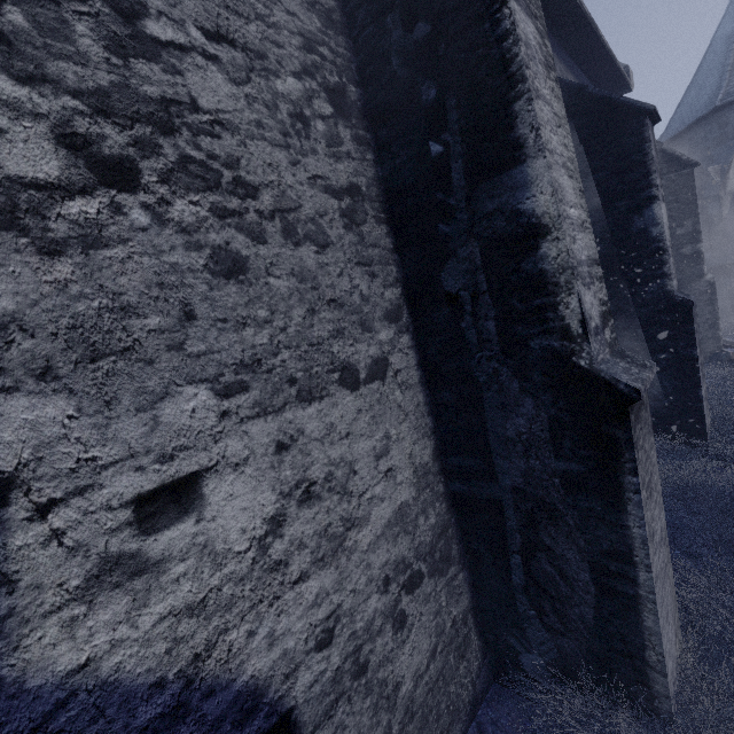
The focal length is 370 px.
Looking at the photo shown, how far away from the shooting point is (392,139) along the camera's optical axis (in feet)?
7.88

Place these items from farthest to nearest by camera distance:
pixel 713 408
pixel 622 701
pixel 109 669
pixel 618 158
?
pixel 713 408, pixel 618 158, pixel 622 701, pixel 109 669

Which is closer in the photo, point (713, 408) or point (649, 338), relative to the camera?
point (649, 338)

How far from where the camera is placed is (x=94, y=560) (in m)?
1.23

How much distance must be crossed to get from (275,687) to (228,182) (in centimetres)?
229

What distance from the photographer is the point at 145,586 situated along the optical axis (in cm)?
132

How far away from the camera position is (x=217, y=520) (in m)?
1.52

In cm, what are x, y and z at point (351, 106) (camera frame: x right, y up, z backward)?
(-10, 168, -237)

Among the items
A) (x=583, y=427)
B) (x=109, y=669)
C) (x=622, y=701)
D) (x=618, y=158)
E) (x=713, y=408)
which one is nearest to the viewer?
(x=109, y=669)

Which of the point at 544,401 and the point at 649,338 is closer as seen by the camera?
the point at 544,401

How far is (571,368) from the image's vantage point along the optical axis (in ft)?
6.45

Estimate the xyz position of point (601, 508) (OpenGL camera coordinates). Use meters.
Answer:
(1.29, -0.78, -2.02)

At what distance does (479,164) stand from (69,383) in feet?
7.17

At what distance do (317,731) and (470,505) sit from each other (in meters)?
1.51

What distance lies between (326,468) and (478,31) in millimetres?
2425

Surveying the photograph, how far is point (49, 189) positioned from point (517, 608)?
3377 mm

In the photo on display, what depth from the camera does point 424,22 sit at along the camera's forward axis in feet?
6.88

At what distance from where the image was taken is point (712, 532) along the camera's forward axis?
3.37 m

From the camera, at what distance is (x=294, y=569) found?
5.73 feet

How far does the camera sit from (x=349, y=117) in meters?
2.34

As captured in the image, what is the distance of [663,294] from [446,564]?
15.9 ft

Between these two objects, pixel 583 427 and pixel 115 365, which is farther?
pixel 583 427

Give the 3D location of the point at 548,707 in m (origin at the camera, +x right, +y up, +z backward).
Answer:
(1.14, -2.13, -2.30)
